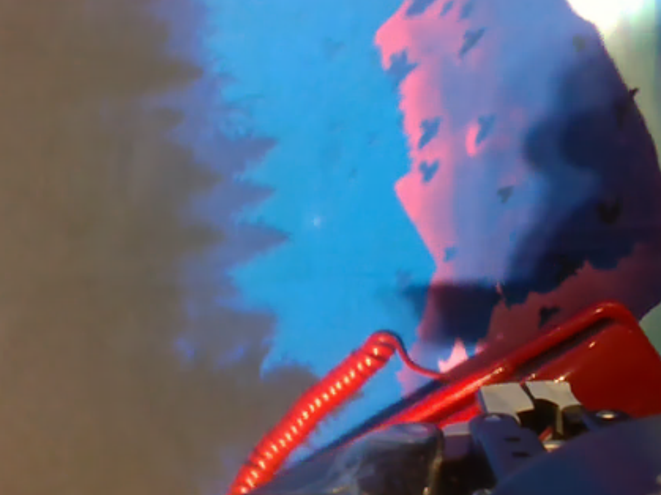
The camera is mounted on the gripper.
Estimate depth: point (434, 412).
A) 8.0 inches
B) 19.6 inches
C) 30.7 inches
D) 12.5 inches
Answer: D
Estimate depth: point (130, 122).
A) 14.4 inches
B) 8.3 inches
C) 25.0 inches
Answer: A
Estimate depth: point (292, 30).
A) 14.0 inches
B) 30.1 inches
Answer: A
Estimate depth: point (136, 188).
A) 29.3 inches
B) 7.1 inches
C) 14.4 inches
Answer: C
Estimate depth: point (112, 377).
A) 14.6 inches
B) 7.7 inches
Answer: A
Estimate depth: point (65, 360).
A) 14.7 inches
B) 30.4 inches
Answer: A
